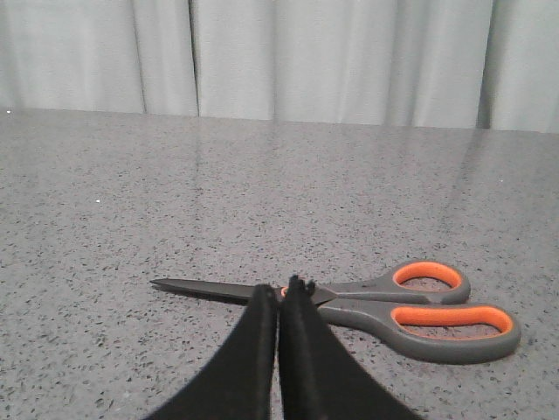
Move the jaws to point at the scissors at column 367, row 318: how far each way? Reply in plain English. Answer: You'd go 4.8 cm right and 7.2 cm down.
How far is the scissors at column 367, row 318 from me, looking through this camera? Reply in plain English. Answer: Around 23.1 cm.
